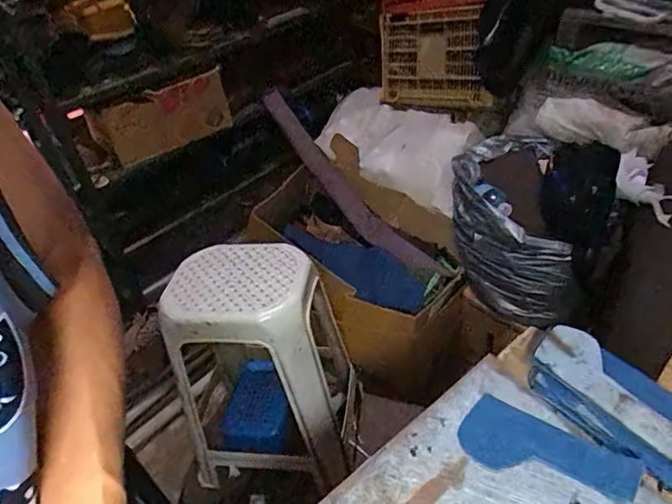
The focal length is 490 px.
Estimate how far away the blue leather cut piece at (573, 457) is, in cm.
42.0
